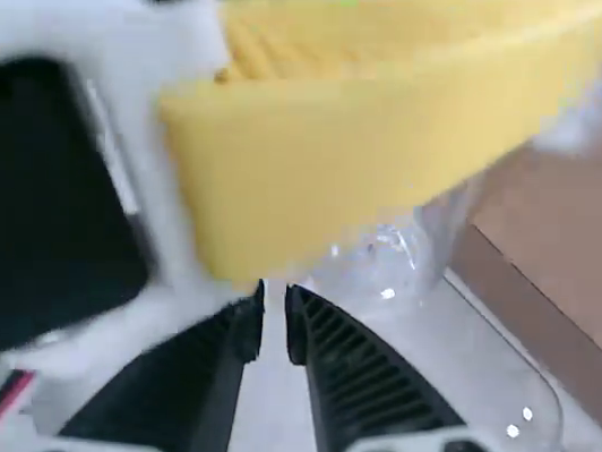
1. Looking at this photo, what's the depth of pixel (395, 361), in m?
0.099 m
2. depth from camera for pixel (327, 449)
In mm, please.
78 mm
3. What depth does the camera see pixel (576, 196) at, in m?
0.277 m
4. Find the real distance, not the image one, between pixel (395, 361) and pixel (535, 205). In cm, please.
21.5 cm
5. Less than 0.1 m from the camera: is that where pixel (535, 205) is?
nope
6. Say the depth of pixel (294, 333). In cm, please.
11.9 cm
